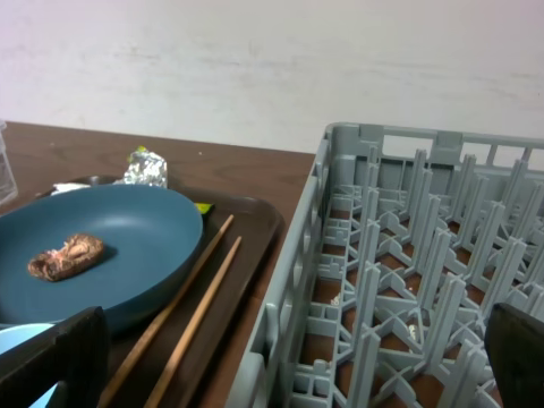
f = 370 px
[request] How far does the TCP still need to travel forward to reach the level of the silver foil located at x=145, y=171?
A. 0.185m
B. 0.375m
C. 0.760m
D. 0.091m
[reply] B.
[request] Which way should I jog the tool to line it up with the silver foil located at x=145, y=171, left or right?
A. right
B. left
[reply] B.
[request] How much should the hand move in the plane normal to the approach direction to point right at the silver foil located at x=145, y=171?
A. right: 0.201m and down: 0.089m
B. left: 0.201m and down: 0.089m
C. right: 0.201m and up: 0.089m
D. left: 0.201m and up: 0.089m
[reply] B.
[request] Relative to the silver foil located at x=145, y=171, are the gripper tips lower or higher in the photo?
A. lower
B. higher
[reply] A.
